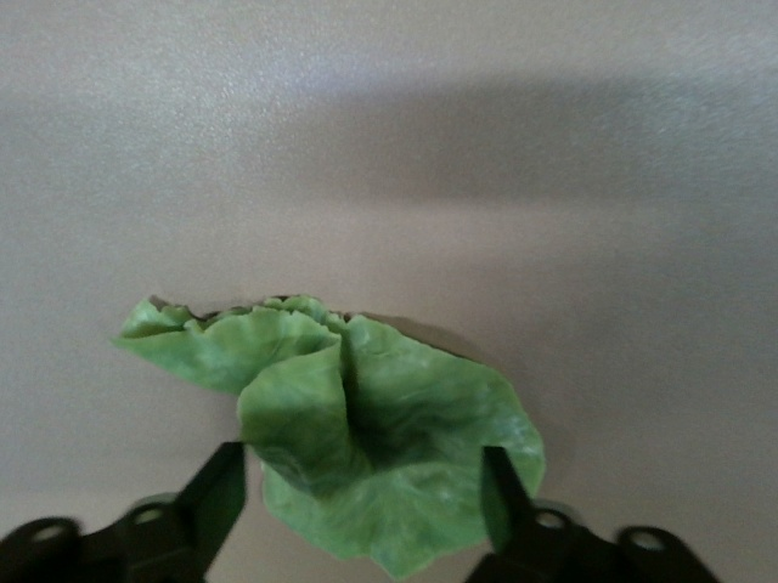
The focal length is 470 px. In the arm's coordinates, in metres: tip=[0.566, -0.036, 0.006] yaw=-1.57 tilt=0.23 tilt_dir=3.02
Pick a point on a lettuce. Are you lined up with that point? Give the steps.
Lettuce: pixel (368, 422)
Spot straight below the gripper: (363, 474)
Offset right in the picture ≈ 0.004 m
Offset up in the picture ≈ 0.025 m
Picture right, in the arm's axes = (cos(yaw), sin(yaw)) = (cos(-1.57), sin(-1.57)) = (0.001, -1.000)
Picture up, in the arm's axes = (-sin(yaw), cos(yaw)) = (1.000, 0.001)
Move = offset right × picture right + offset up × picture up = 0.004 × (0.001, -1.000) + 0.025 × (1.000, 0.001) = (0.025, -0.004) m
Target = tip + move = (0.566, -0.036) + (0.025, -0.004) = (0.591, -0.040) m
Distance to move = √(0.025² + (-0.004)²) = 0.025 m
Lined up (within 0.02 m)? 0.025 ≥ 0.02, so no
